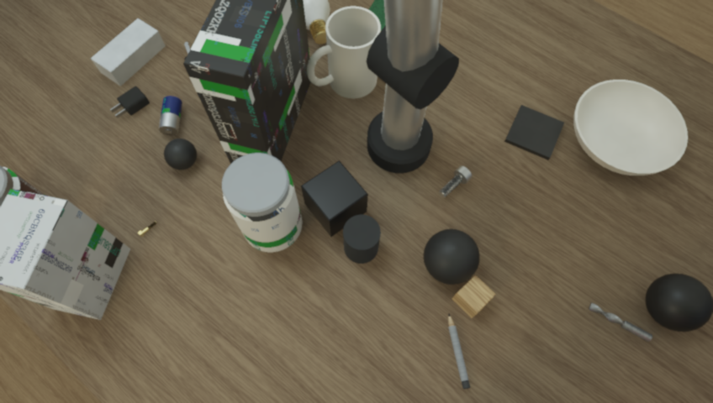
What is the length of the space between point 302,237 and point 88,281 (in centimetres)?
24.9

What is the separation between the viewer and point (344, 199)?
0.598 metres

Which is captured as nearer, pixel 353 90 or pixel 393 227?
pixel 393 227

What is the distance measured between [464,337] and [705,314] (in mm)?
261

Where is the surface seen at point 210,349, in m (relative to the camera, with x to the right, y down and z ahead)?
(-0.171, 0.174, 0.583)

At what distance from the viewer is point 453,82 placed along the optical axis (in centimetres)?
74.1

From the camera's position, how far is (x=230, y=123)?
1.872ft

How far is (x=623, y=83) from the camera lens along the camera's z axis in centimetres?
69.5

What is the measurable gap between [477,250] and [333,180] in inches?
7.52

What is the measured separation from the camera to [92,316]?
0.575 metres

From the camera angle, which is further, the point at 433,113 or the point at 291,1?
the point at 433,113

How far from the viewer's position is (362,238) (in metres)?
0.581

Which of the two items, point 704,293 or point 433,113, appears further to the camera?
point 433,113

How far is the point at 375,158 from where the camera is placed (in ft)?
2.187

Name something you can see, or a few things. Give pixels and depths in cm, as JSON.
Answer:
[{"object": "bulb", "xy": [317, 18], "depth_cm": 73.4}, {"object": "ball", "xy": [451, 256], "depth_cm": 56.4}]

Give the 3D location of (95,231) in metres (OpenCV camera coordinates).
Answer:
(-0.289, 0.033, 0.548)

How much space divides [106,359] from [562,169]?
62.7 centimetres

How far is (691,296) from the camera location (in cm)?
54.5
